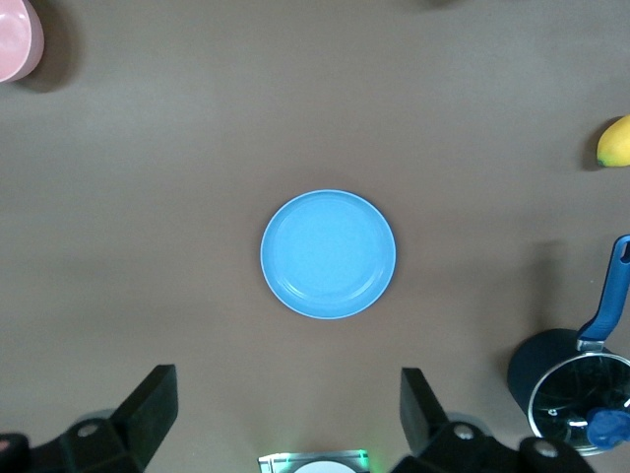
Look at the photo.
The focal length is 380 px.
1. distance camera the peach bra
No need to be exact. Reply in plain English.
There isn't a peach bra in this view.
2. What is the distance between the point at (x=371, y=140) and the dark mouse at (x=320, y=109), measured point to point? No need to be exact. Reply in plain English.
No dark mouse in view, so I can't say.
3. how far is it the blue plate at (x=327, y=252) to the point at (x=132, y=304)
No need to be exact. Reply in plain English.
The estimated distance from the point at (x=132, y=304) to the blue plate at (x=327, y=252) is 324 millimetres.
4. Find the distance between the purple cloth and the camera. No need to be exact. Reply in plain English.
I can't spot any purple cloth.
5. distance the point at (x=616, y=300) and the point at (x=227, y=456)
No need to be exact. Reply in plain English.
The real-world distance between the point at (x=616, y=300) and the point at (x=227, y=456) is approximately 655 millimetres.
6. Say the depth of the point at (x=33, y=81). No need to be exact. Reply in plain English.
From the viewpoint of this photo, the point at (x=33, y=81) is 529 millimetres away.
